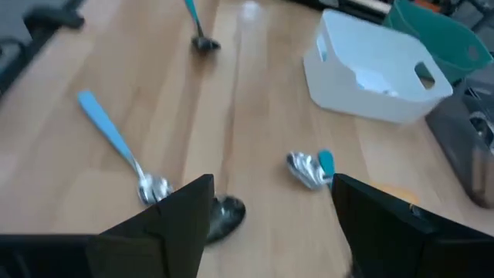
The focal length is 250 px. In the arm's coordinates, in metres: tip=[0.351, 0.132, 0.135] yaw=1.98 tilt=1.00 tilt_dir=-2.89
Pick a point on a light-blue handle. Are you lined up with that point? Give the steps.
Light-blue handle: at (96, 114)
Going straight down, the gripper lands at: (221, 251)
Offset right in the picture ~ -0.139 m
Offset up in the picture ~ 0.118 m
Picture right, in the arm's axes = (cos(yaw), sin(yaw)) = (cos(1.98), sin(1.98)) = (-0.398, 0.917)
Picture up, in the arm's axes = (-sin(yaw), cos(yaw)) = (-0.917, -0.398)
Move = offset right * picture right + offset up * picture up = -0.139 * (-0.398, 0.917) + 0.118 * (-0.917, -0.398) = (-0.053, -0.174) m
Target = tip + move = (0.351, 0.132) + (-0.053, -0.174) = (0.298, -0.042) m
Length of the move = sqrt((-0.053)**2 + (-0.174)**2) = 0.182 m
Lined up (within 0.02 m)? 0.182 >= 0.02, so no
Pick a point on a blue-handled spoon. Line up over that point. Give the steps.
Blue-handled spoon: at (155, 188)
Going straight down, the gripper lands at: (221, 251)
Offset right in the picture ~ -0.066 m
Offset up in the picture ~ 0.047 m
Picture right, in the arm's axes = (cos(yaw), sin(yaw)) = (cos(1.98), sin(1.98)) = (-0.398, 0.917)
Picture up, in the arm's axes = (-sin(yaw), cos(yaw)) = (-0.917, -0.398)
Move = offset right * picture right + offset up * picture up = -0.066 * (-0.398, 0.917) + 0.047 * (-0.917, -0.398) = (-0.017, -0.079) m
Target = tip + move = (0.351, 0.132) + (-0.017, -0.079) = (0.334, 0.053) m
Length of the move = sqrt((-0.017)**2 + (-0.079)**2) = 0.081 m
Lined up before the move (within 0.02 m)? 0.081 >= 0.02, so no
